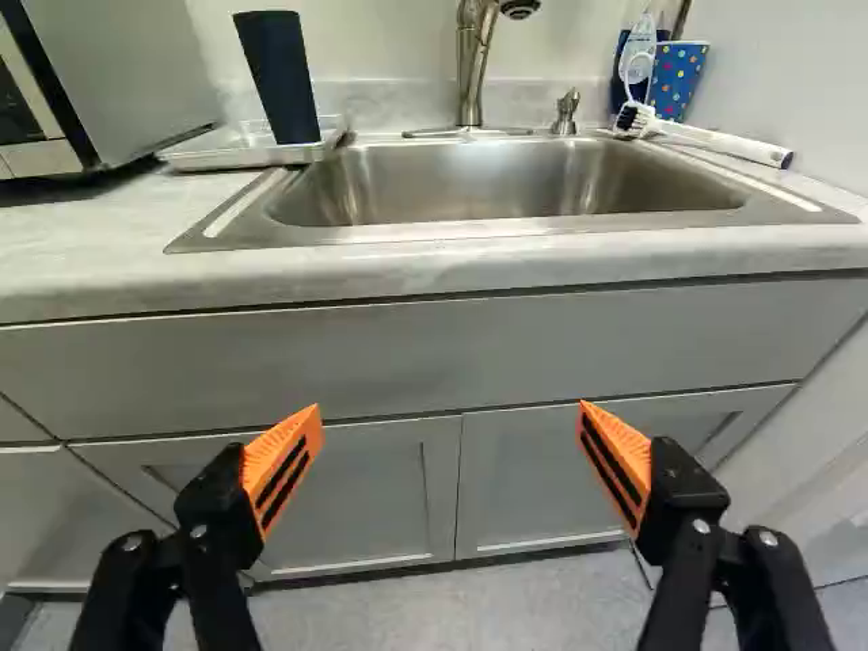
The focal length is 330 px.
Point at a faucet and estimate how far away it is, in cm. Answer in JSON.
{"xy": [475, 61], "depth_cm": 54.0}
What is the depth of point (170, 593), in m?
0.106
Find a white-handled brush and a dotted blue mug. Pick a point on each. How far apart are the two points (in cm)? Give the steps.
White-handled brush: pixel (638, 121), depth ≈ 56.6 cm
Dotted blue mug: pixel (680, 61), depth ≈ 53.9 cm
Difference in the image plane ≈ 10.8 cm
Depth difference = 56.6 - 53.9 = 2.7 cm
Total distance = √(difference in the image plane² + depth difference²) = √(10.8² + 2.7²) = 11.1 cm
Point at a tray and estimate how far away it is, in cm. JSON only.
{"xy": [261, 152], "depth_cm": 44.4}
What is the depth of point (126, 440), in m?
0.363
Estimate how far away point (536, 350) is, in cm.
34.2
